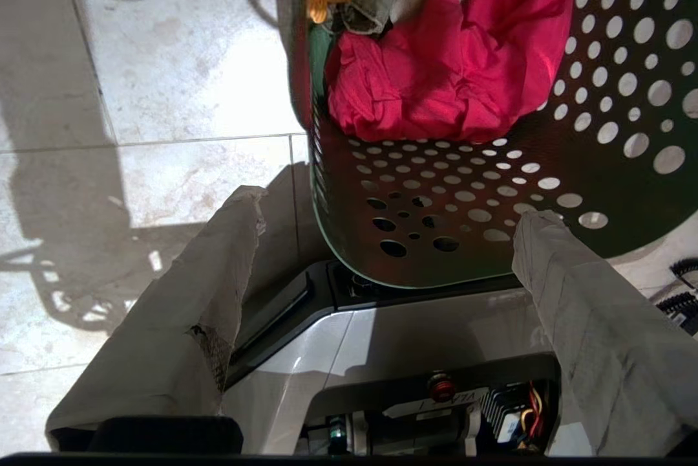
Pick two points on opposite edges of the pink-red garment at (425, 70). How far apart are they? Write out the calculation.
Physical size ~ 21.5 cm
Edge pixels: (326, 70), (556, 70)
Size in pixels = 556 - 326 = 230 px
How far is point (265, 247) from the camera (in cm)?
60.5
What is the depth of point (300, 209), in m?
0.585
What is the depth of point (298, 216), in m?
0.589
